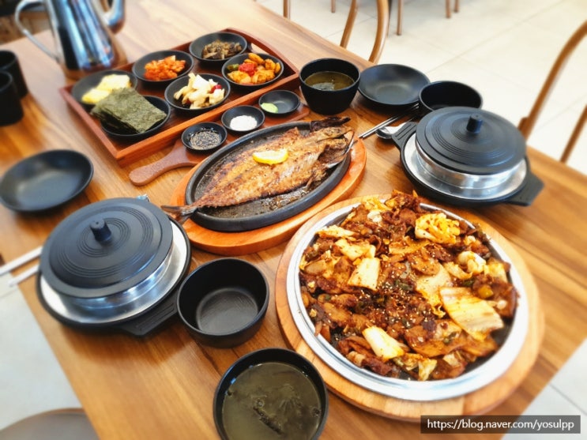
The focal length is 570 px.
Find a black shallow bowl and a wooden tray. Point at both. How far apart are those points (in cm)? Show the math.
Black shallow bowl: at (223, 302), depth: about 74.6 cm
Wooden tray: at (412, 406), depth: about 63.0 cm
Offset across the image: about 24.3 cm
Depth offset = 74.6 - 63.0 = 11.6 cm
Straight-line distance = sqrt(offset across the image^2 + depth offset^2) = sqrt(24.3^2 + 11.6^2) = 26.9 cm
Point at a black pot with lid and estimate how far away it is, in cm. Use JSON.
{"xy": [468, 157], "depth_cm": 79.0}
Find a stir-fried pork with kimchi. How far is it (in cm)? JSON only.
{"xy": [405, 290], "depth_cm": 72.6}
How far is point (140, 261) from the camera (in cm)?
68.7
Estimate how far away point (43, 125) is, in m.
1.008
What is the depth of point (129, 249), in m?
0.694
